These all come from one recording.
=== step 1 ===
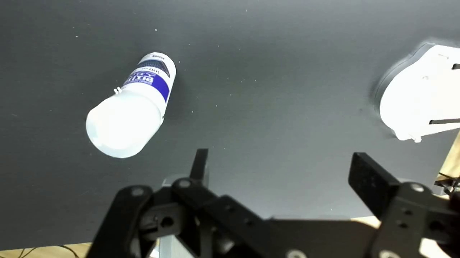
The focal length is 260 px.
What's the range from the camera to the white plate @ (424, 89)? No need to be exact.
49 centimetres
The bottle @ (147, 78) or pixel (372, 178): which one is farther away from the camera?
the bottle @ (147, 78)
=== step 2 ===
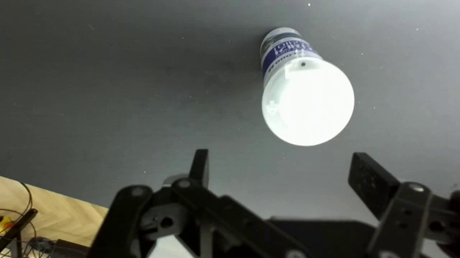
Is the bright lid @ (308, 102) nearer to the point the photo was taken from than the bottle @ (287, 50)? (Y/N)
Y
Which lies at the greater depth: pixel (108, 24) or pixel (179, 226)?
pixel (108, 24)
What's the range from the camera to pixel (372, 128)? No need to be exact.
42 centimetres
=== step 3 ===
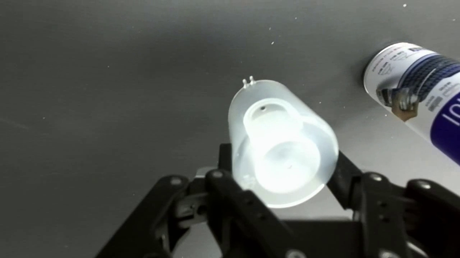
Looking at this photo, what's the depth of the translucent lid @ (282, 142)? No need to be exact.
14 centimetres
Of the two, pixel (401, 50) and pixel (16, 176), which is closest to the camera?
pixel (401, 50)
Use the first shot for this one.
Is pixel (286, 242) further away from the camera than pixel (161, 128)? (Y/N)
N
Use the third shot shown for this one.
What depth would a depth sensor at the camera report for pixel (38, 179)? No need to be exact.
31 centimetres
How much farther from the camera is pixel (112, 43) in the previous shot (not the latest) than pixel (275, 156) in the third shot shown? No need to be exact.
25 centimetres
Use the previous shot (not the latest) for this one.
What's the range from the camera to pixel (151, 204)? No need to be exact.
11 centimetres
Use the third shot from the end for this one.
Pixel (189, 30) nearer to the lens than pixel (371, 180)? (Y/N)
N
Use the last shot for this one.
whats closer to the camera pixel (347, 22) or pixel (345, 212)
pixel (347, 22)
